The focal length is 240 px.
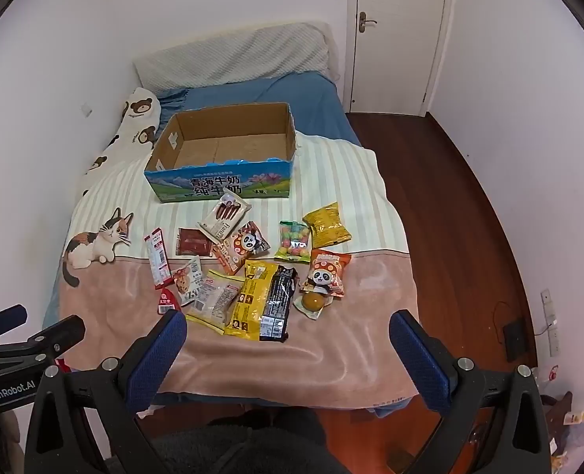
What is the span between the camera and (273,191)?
0.54 m

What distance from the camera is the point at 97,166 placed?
1.02 m

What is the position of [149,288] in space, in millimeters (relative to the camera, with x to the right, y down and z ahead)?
(-321, 115, 475)

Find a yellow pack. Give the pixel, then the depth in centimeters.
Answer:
[251, 303], 44.2 centimeters

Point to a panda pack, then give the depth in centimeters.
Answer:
(325, 275), 46.5 centimeters

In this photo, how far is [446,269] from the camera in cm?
122.6

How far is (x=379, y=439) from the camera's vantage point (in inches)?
30.96

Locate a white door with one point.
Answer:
[400,40]

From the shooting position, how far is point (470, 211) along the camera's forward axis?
1428mm

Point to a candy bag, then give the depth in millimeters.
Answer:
[293,239], 515 millimeters

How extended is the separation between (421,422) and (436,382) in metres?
1.26

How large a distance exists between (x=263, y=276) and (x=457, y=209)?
5.182 feet

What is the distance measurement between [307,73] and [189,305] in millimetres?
1734

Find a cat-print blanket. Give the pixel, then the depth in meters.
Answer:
(99, 237), 0.504 meters

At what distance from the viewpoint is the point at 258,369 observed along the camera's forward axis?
1.288 ft

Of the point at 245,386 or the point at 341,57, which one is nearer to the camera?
the point at 245,386

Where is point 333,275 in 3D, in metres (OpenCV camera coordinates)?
(0.080, 0.073, 0.463)

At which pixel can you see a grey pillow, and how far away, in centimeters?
[234, 53], 136.5 centimeters

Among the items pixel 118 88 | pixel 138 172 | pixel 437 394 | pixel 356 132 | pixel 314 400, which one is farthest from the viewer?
pixel 356 132

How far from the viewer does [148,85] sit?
1415 mm

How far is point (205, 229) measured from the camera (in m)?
0.51

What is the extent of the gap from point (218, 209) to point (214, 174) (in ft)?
0.25
